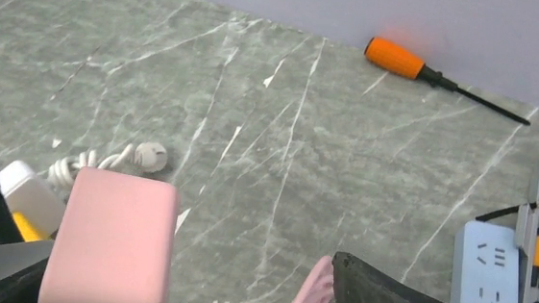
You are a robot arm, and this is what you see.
Relative to the jaws, the side-to-side position of the pink socket block is 21 mm left.
Relative to the camera, the pink socket block sits at a depth of 92 mm.
